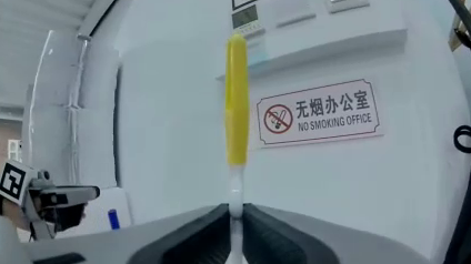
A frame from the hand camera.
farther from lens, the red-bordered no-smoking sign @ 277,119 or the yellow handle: red-bordered no-smoking sign
